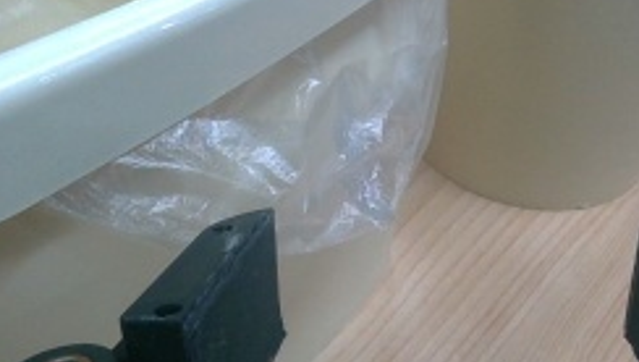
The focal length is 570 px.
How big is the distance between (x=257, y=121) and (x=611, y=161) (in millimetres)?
184

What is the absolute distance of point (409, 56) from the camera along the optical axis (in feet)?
0.46

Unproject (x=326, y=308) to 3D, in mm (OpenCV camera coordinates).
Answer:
(3, 44, 194)

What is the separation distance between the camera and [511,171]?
0.24m

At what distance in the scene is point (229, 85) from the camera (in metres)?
0.10

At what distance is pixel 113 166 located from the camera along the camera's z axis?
0.09 m

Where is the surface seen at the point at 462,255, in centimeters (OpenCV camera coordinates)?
(6.1, 3.2, 23.5)

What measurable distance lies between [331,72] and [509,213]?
16.0cm

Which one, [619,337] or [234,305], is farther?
[619,337]

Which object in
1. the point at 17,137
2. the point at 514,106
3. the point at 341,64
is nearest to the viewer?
the point at 17,137

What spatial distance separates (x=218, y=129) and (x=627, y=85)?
0.552ft

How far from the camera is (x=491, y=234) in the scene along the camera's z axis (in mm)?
242

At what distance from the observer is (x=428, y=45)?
14.5 cm

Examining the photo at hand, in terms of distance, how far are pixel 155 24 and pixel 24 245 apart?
0.04m

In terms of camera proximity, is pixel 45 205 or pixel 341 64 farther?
pixel 341 64

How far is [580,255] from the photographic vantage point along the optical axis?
23.1 cm

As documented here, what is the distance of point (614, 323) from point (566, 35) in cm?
11.1

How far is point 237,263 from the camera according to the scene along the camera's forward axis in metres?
0.08

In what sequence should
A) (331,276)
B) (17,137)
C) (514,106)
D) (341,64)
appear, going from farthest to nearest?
(514,106) → (331,276) → (341,64) → (17,137)

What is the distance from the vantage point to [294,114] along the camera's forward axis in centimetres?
11.1

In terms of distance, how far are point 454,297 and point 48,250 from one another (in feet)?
0.53

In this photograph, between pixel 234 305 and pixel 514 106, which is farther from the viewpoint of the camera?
pixel 514 106

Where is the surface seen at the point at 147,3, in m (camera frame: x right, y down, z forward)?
(-0.024, -0.025, 0.088)
